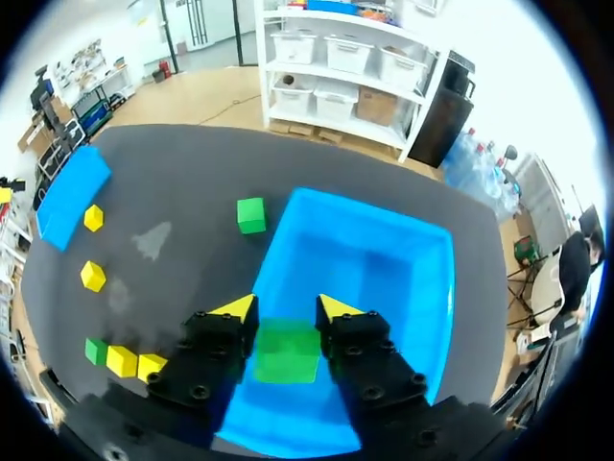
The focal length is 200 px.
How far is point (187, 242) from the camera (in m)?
0.235
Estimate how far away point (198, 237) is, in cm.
23.9
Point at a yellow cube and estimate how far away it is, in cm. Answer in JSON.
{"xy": [150, 362], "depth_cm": 13.1}
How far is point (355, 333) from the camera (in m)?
0.074
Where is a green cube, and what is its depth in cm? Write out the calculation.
Pixel: (250, 208)
Edges: (249, 199), (252, 232)
Size in the image = sqrt((252 - 249)^2 + (232 - 199)^2) = 33 px
Physical size: about 3.9 cm
Depth = focal length * physical size / size in the image = 200 * 3.9 / 33 = 23.6 cm
